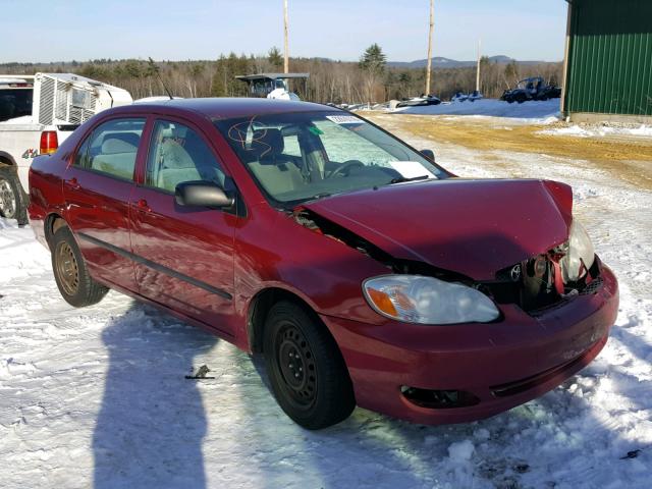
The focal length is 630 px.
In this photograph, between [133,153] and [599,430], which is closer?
[599,430]

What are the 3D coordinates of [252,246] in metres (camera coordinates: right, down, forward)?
(-0.39, 0.01, 3.33)

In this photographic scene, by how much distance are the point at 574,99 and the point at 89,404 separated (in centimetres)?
2289

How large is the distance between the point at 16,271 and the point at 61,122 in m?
3.55

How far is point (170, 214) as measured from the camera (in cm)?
388

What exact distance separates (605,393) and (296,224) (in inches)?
72.7

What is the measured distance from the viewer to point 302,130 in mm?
4254

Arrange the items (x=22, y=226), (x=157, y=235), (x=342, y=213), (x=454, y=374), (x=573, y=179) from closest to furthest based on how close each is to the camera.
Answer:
(x=454, y=374), (x=342, y=213), (x=157, y=235), (x=22, y=226), (x=573, y=179)

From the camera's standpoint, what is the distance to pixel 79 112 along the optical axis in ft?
31.3

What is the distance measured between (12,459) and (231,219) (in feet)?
5.25

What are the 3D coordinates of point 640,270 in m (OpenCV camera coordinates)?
(2.78, 0.23, 5.59)

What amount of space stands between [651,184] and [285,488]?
1013 cm

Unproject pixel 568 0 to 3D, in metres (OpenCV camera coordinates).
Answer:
(8.51, -8.54, 22.12)

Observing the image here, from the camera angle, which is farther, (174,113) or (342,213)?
(174,113)

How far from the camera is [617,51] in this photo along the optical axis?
850 inches

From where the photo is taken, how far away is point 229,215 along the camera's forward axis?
3.52 m

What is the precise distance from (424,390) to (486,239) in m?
0.77

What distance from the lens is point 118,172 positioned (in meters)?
4.50

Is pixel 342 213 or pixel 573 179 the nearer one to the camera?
pixel 342 213

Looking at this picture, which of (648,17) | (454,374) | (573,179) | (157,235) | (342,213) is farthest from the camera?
(648,17)

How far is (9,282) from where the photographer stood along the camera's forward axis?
5836 mm

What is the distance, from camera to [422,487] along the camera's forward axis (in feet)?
8.93

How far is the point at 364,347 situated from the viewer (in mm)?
2822
